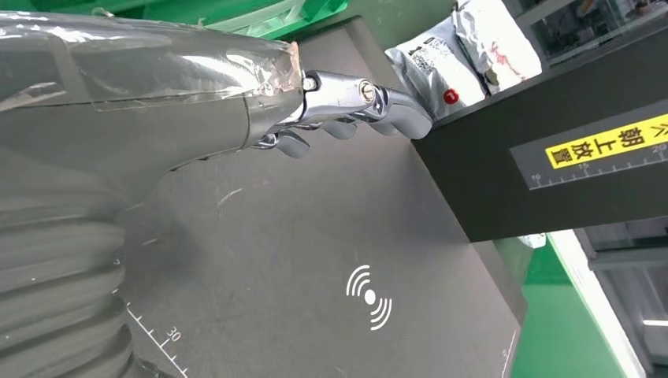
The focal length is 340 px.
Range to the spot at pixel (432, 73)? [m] 0.404m
